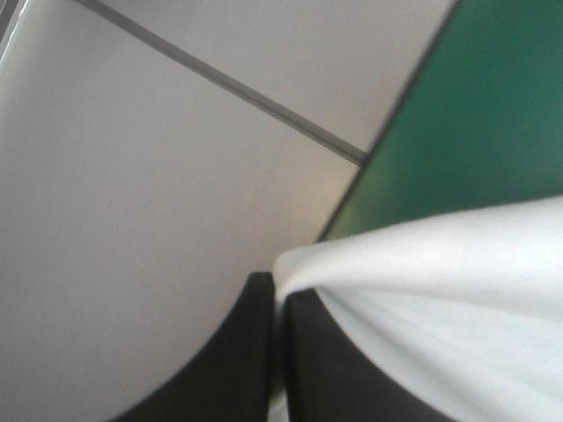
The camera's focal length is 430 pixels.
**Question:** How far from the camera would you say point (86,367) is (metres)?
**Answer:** Approximately 0.312 m

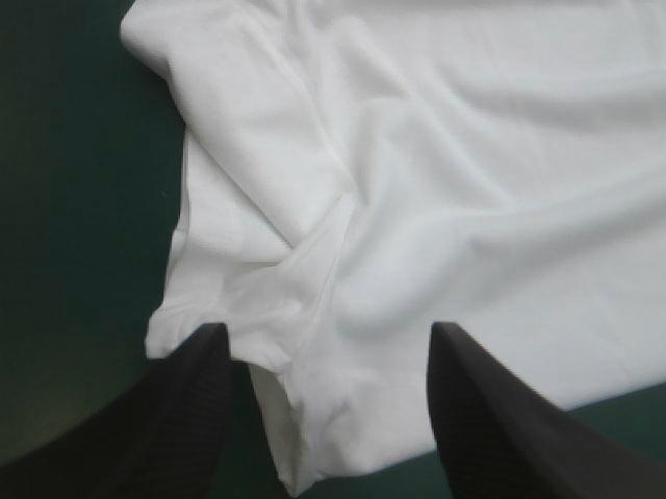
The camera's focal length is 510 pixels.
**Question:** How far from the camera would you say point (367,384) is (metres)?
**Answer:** Approximately 0.220 m

